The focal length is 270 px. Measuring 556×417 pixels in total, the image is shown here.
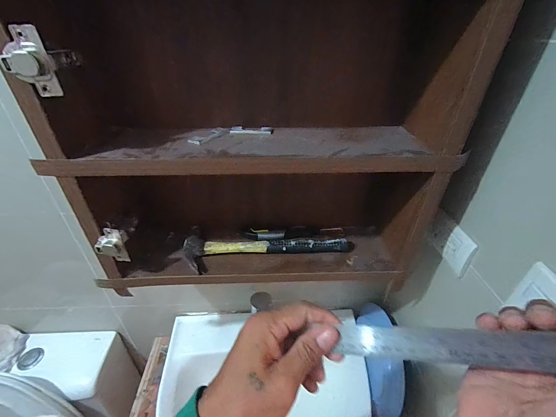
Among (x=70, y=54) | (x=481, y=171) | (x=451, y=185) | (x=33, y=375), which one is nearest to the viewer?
(x=70, y=54)

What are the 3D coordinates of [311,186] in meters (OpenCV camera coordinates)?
(0.066, -0.044, 0.531)

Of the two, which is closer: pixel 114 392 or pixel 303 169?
pixel 303 169

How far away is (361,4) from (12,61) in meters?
0.39

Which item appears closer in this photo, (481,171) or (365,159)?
(365,159)

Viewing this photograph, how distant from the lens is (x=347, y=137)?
0.40 meters

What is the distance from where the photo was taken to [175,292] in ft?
2.62

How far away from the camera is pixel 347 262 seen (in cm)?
47.7

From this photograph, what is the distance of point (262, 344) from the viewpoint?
0.762 feet

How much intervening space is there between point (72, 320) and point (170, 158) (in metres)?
0.73

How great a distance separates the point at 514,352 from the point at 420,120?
0.29 metres

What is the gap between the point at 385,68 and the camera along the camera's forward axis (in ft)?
1.26

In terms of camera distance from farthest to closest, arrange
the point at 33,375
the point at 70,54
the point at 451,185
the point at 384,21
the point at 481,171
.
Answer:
the point at 33,375 > the point at 451,185 > the point at 481,171 > the point at 384,21 > the point at 70,54

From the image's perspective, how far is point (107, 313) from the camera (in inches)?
29.05

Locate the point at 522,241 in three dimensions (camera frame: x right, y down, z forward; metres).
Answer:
(0.317, 0.043, 0.350)

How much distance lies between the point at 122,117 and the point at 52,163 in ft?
0.38

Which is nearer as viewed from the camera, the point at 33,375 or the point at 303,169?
the point at 303,169

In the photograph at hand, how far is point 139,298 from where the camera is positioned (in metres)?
0.75

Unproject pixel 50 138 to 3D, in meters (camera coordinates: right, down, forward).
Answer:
(-0.263, -0.081, 0.313)

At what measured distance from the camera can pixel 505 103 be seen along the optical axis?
35.1 cm

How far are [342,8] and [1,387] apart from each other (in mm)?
998

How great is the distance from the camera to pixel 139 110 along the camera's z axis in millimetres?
405

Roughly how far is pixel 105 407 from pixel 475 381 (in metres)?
0.81
